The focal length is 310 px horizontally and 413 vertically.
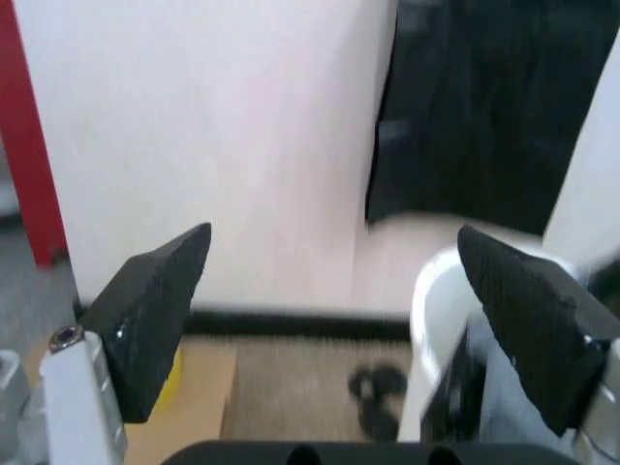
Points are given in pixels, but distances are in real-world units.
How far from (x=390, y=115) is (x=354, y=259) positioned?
0.191 m

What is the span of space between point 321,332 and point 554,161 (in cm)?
41.2

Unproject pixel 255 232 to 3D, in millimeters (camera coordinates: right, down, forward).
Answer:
(-87, -2, 501)

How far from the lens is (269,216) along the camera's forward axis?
493mm

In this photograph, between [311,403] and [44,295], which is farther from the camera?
[44,295]

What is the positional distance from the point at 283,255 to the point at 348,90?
21.5cm

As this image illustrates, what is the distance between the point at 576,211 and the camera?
1.679 feet

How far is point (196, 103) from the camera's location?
1.422 ft

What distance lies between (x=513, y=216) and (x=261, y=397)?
448mm

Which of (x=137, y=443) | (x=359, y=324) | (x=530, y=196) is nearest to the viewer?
(x=137, y=443)

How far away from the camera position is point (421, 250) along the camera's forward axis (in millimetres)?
526

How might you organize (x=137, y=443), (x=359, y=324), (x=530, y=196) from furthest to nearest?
(x=359, y=324)
(x=530, y=196)
(x=137, y=443)

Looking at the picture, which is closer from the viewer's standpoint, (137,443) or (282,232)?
(137,443)

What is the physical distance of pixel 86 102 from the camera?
1.403ft

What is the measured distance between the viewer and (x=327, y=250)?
517 millimetres

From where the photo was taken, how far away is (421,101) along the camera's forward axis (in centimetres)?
40.8

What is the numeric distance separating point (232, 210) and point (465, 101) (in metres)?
0.351

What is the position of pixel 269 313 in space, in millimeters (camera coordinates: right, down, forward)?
(-70, 103, 552)

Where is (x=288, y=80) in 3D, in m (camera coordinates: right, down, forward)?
(-0.030, -0.158, 0.429)

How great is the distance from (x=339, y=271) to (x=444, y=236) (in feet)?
0.586

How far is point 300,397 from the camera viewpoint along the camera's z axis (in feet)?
1.690

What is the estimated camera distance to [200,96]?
1.414ft
